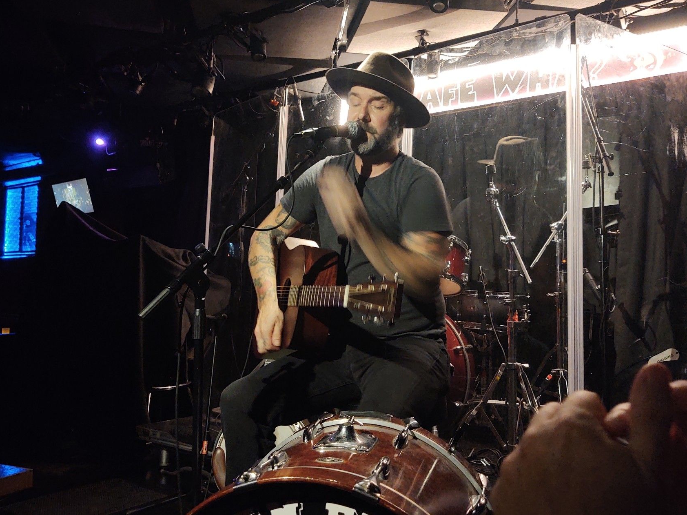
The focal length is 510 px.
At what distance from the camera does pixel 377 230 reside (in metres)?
2.55

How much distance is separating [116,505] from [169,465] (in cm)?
78

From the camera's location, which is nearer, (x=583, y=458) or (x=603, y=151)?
(x=583, y=458)

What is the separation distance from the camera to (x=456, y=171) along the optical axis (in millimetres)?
4298

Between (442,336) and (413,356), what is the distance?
0.82ft

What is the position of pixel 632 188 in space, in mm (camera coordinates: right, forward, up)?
(2194, 3775, 523)

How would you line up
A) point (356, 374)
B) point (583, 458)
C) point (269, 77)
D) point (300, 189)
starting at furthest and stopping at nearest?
point (269, 77), point (300, 189), point (356, 374), point (583, 458)

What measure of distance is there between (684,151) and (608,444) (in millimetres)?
3648

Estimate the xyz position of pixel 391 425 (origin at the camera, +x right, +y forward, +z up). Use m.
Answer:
(0.15, 1.61, -0.52)

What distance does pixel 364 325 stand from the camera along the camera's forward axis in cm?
236

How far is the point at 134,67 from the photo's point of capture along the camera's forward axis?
17.3 ft

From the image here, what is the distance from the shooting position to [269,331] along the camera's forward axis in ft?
7.76

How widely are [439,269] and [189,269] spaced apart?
3.78ft

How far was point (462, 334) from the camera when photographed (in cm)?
415

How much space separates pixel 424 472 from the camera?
1.33 metres

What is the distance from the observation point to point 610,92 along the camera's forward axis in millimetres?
3365

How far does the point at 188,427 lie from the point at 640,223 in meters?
3.97

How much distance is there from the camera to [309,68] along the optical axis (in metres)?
5.75

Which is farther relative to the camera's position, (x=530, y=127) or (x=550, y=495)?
(x=530, y=127)

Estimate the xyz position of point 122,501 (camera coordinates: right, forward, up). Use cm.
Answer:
(-149, 355, -164)

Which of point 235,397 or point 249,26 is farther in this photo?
point 249,26

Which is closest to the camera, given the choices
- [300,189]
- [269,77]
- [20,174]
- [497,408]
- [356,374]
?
[356,374]

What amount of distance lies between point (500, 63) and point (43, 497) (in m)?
4.53
